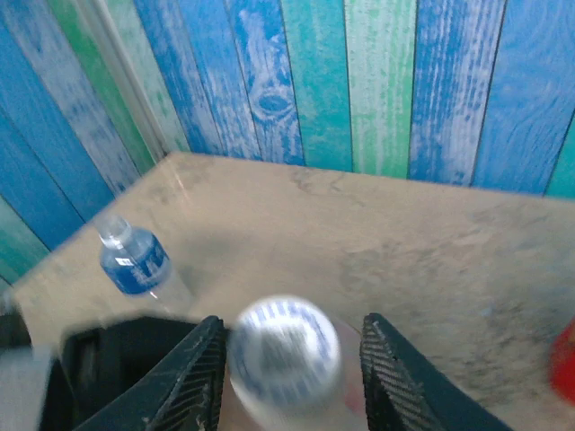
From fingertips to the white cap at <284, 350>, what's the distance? 0.4 inches
